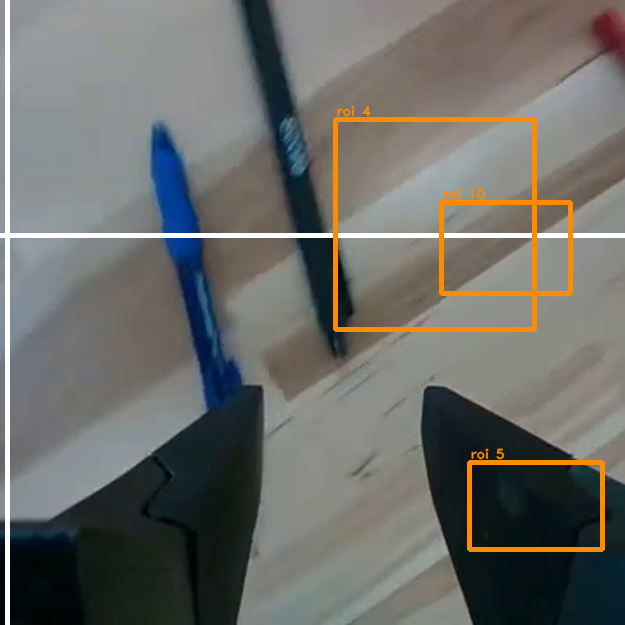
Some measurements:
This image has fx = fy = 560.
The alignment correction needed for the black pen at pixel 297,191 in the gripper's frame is 12mm to the left and 30mm up.
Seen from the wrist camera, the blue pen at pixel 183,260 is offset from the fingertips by 49mm to the left.
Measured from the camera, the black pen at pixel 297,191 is 191mm away.
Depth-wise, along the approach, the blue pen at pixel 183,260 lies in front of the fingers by 86mm.
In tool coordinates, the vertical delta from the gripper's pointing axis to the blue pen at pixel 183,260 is 9mm up.
